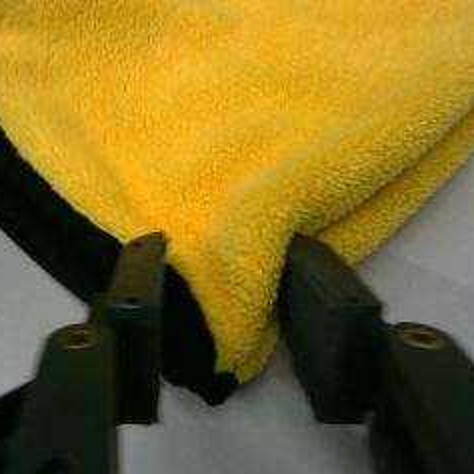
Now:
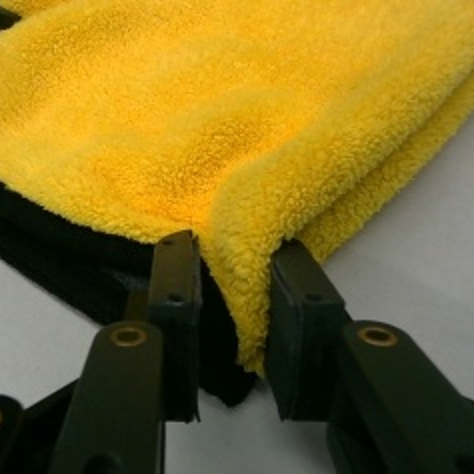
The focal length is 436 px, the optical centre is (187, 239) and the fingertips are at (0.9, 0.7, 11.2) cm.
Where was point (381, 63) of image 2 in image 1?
[384, 95]
